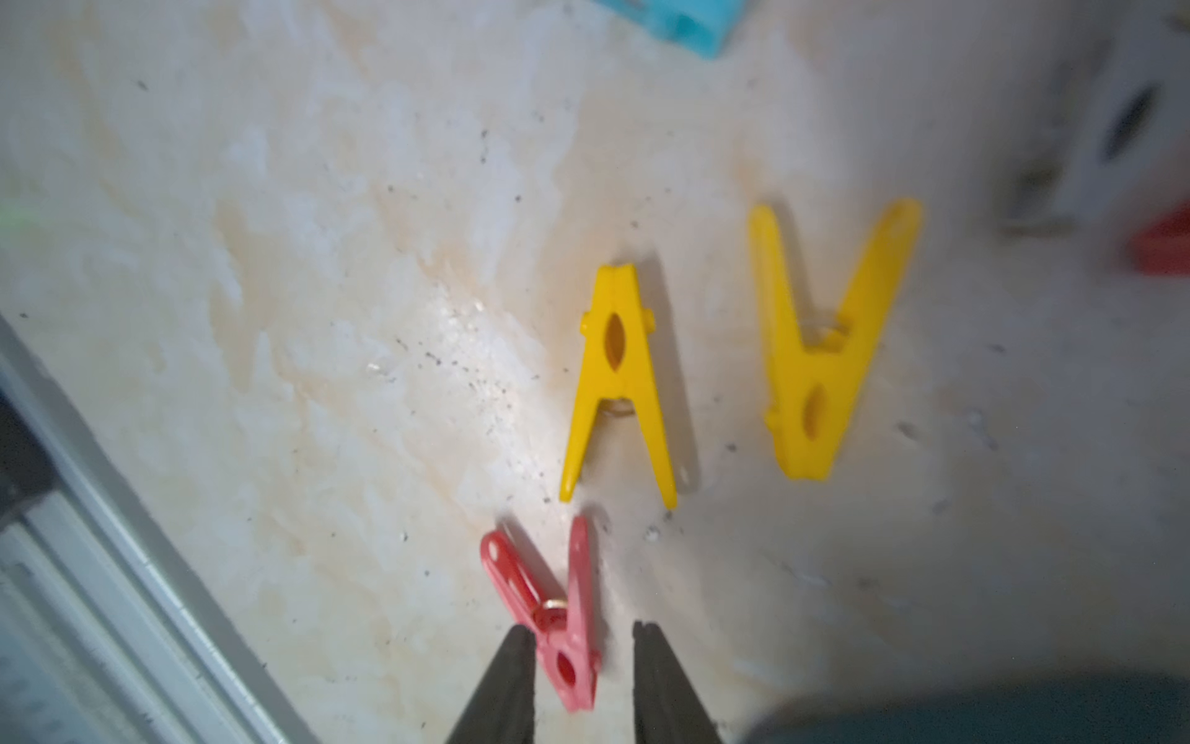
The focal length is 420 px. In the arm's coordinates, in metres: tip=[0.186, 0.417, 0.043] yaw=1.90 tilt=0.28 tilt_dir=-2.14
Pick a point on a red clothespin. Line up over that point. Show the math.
Red clothespin: pixel (555, 618)
Going straight down, the gripper lands at: (605, 559)
Gap right in the image ≈ -0.014 m
Gap up in the image ≈ -0.019 m
Image right, in the arm's axes = (cos(yaw), sin(yaw)) = (cos(1.90), sin(1.90)) = (-0.323, 0.946)
Image up, in the arm's axes = (-sin(yaw), cos(yaw)) = (-0.946, -0.323)
Move = gap right × image right + gap up × image up = -0.014 × (-0.323, 0.946) + (-0.019) × (-0.946, -0.323) = (0.022, -0.007) m
Goal = tip + move = (0.186, 0.417) + (0.022, -0.007) = (0.208, 0.410) m
Length of the move = √(0.022² + (-0.007)²) = 0.023 m
Already lined up (within 0.02 m)? 0.023 ≥ 0.02, so no
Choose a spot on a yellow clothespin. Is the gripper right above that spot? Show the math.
Yellow clothespin: pixel (617, 363)
Going straight down, the gripper lands at: (605, 559)
Gap right in the image ≈ 0.003 m
Gap up in the image ≈ 0.054 m
Image right, in the arm's axes = (cos(yaw), sin(yaw)) = (cos(1.90), sin(1.90)) = (-0.323, 0.946)
Image up, in the arm's axes = (-sin(yaw), cos(yaw)) = (-0.946, -0.323)
Move = gap right × image right + gap up × image up = 0.003 × (-0.323, 0.946) + 0.054 × (-0.946, -0.323) = (-0.052, -0.015) m
Goal = tip + move = (0.186, 0.417) + (-0.052, -0.015) = (0.134, 0.402) m
Length of the move = √((-0.052)² + (-0.015)²) = 0.054 m
Lined up (within 0.02 m)? 0.054 ≥ 0.02, so no
